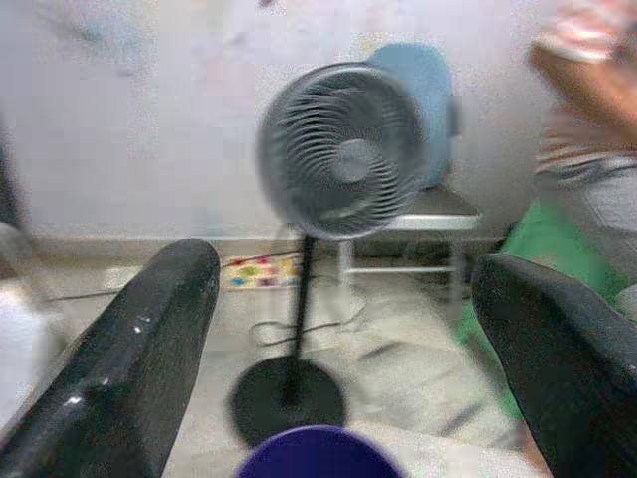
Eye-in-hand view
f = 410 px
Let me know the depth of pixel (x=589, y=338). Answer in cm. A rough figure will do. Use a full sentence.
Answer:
In this image, the depth of pixel (x=589, y=338) is roughly 6 centimeters.
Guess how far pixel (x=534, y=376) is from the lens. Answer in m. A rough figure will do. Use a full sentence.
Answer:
The range from the camera to pixel (x=534, y=376) is 0.08 meters.
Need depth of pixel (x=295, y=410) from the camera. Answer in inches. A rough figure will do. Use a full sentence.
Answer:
The range from the camera to pixel (x=295, y=410) is 37 inches.
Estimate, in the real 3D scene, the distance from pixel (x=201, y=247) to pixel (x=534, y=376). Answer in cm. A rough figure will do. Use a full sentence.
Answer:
The direct distance between pixel (x=201, y=247) and pixel (x=534, y=376) works out to 7 centimeters.
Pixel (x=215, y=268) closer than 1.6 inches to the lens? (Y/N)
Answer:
N
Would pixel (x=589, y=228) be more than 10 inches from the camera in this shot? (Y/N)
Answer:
Y
